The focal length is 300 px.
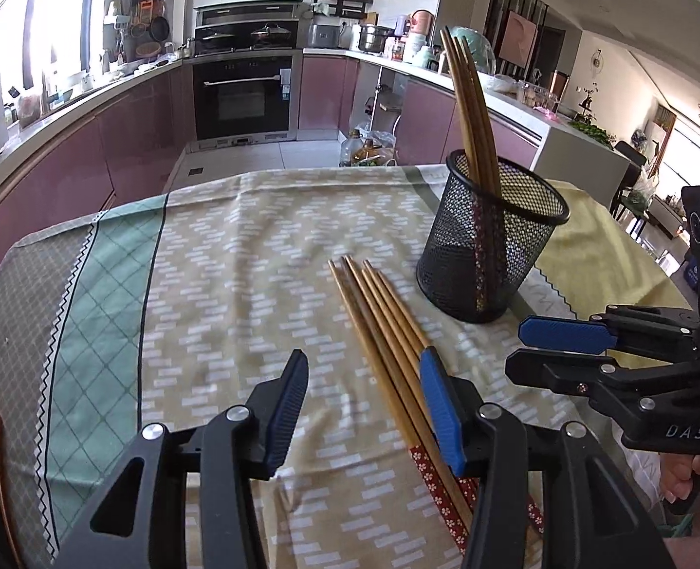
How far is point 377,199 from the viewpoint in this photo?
12.05 inches

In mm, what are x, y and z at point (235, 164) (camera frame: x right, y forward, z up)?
(-818, 1894, 839)

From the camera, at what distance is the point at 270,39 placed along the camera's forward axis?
1.654 m

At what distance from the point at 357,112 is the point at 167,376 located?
213.6cm

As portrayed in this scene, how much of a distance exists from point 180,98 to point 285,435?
2.437 m

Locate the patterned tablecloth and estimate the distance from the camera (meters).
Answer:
(215, 281), 0.205 meters

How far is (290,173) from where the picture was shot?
30.6cm

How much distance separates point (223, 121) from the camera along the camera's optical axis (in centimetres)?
194.1

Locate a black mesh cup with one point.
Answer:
(488,266)

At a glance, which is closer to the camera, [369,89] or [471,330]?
[471,330]

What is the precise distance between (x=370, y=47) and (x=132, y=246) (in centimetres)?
212.0

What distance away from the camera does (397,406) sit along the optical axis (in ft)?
0.506

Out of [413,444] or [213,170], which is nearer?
[413,444]

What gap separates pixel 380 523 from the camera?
0.111m

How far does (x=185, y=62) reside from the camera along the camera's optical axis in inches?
57.48

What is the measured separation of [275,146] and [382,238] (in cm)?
225.6

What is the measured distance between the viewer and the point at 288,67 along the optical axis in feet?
5.786

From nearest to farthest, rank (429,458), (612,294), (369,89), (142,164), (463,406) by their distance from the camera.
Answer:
(463,406), (429,458), (612,294), (142,164), (369,89)

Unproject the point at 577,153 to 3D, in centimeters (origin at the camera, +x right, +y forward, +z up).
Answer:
(64.1, 60.8, 37.3)
